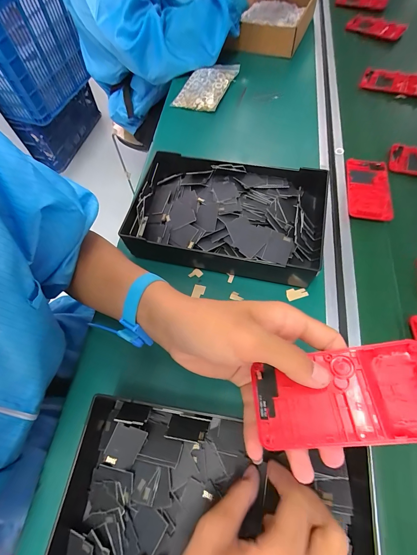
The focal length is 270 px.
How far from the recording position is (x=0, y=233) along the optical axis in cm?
21.5

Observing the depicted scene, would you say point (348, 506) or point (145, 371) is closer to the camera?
point (348, 506)

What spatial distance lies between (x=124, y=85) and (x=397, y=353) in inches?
35.54

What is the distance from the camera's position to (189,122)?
544mm

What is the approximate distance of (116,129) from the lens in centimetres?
98.3

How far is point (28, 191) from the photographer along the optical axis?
0.719 ft

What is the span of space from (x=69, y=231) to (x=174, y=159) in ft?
0.700

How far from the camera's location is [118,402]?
304 millimetres

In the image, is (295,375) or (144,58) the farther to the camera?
(144,58)

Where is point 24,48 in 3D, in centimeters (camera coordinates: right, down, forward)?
(-72.5, -90.8, 106.3)

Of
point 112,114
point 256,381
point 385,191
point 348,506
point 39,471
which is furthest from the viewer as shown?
point 112,114

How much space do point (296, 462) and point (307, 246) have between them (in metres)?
0.250

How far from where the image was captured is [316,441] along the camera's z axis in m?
0.180

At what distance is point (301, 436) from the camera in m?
0.184

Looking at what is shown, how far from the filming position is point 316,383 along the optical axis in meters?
0.184

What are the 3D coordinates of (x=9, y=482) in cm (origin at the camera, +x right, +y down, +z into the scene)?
(-22.9, 23.6, 31.0)

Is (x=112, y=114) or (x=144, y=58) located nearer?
(x=144, y=58)

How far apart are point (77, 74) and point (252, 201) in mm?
1398

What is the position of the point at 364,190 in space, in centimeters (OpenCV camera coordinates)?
(24.4, -13.5, 41.9)

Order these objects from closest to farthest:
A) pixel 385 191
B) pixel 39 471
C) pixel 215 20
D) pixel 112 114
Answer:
pixel 39 471 < pixel 385 191 < pixel 215 20 < pixel 112 114

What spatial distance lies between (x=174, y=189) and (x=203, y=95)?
260mm

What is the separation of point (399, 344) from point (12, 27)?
155.6 cm

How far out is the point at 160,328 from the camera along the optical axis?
22.5 cm
